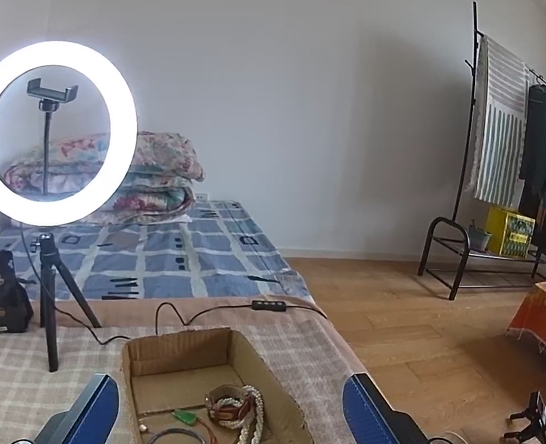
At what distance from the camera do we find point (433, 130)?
1.940 m

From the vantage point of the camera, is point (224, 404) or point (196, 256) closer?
point (224, 404)

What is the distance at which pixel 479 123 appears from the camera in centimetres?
157.8

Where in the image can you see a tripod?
[49, 136]

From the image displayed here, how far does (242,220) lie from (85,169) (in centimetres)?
63.7

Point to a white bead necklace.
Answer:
(249,431)

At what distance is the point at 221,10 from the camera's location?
57.99 inches

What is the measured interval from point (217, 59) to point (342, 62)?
2.145 ft

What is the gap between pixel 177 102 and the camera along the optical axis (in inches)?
61.33

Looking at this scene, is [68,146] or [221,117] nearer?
[68,146]

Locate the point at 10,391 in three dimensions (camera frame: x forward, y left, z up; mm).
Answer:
(330, 358, -218)

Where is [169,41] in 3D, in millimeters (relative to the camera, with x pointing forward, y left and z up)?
(1462, 456, 892)

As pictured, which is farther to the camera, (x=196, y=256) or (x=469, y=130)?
(x=469, y=130)

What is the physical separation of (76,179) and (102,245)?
31.1 centimetres

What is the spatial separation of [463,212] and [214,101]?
156.3 centimetres

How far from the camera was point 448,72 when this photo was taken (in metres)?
1.855

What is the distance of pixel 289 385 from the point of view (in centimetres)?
45.0

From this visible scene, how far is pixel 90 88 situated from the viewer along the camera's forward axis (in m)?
0.409

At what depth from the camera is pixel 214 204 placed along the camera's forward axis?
1.602 metres

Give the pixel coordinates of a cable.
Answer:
(181,320)

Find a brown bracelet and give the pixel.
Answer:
(225, 407)
